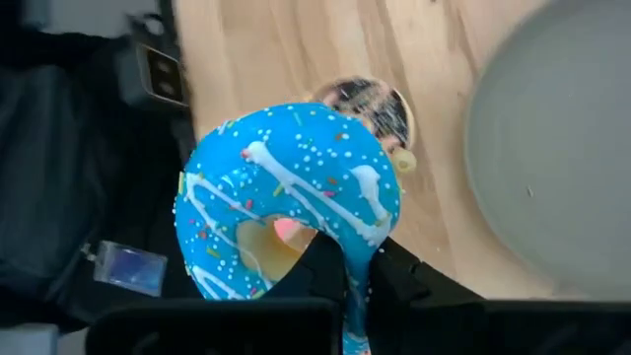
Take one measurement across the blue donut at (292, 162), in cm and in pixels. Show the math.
Physical size ~ 6.2 cm
Opposite edges: (179, 192), (382, 240)
Size in pixels = sqrt((382 - 179)**2 + (240 - 192)**2) = 209 px
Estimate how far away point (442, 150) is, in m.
0.23
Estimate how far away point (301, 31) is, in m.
0.26
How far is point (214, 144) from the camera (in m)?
0.09
